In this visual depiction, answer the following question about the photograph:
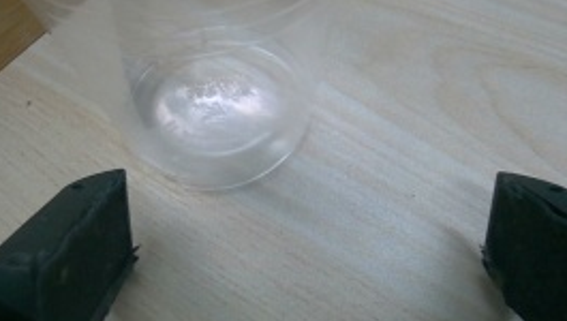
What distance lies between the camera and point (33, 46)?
133 mm

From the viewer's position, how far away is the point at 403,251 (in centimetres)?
10.5

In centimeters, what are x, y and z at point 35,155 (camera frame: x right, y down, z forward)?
(-6.3, -0.1, 11.4)

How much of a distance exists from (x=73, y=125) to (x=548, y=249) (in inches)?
4.29

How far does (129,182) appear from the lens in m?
0.112

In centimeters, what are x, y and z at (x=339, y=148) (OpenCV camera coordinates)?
(1.4, -0.3, 11.8)

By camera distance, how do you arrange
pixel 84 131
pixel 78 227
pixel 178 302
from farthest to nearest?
1. pixel 84 131
2. pixel 178 302
3. pixel 78 227

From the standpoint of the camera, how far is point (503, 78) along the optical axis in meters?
0.132

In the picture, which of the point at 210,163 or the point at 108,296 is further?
the point at 210,163

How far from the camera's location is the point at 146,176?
0.370ft

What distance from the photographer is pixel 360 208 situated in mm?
110

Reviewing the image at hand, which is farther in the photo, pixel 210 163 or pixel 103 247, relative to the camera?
pixel 210 163

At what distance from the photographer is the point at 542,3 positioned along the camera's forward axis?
14.7 cm

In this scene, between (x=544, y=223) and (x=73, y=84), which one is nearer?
(x=544, y=223)

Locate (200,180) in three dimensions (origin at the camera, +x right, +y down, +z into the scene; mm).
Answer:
(-20, 5, 111)

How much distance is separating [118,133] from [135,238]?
0.029 meters

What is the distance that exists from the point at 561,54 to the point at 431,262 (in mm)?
78

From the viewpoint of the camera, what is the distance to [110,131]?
0.119m

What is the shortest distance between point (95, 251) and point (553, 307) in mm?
72

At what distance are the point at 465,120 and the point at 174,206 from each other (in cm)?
7.8

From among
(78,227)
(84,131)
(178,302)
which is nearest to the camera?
(78,227)

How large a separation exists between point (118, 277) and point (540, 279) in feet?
0.246

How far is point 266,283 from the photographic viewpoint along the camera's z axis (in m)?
0.101
